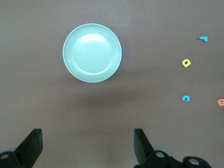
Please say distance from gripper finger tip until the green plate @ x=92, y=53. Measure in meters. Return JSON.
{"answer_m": 0.397}
